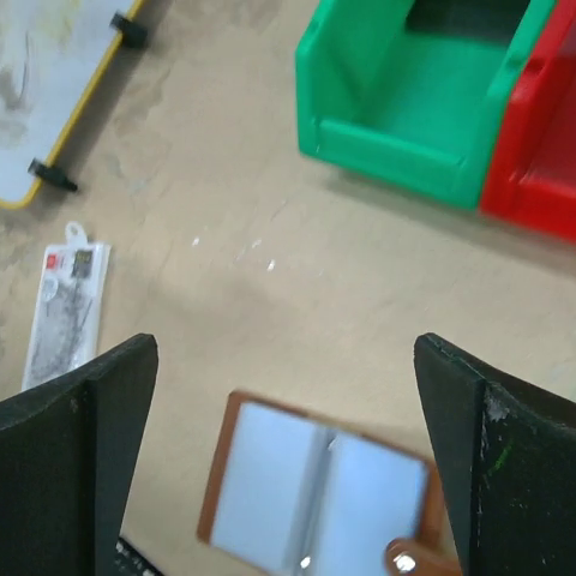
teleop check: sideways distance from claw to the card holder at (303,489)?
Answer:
It comes to 0.4 inches to the right.
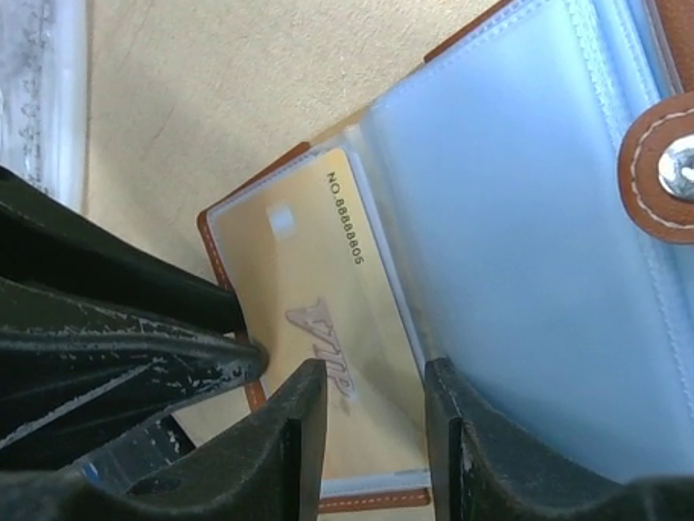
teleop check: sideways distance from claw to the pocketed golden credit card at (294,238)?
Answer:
It comes to 0.9 inches to the left.
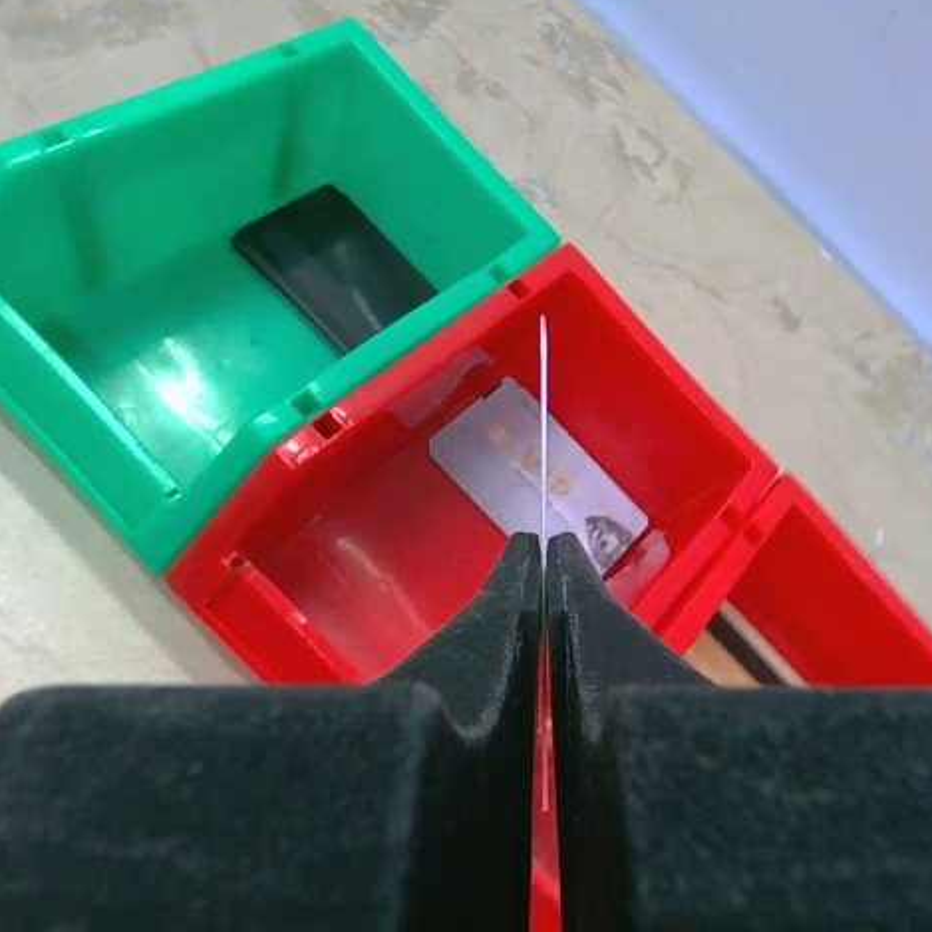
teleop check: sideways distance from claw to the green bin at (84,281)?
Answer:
It comes to 6.7 inches to the left.
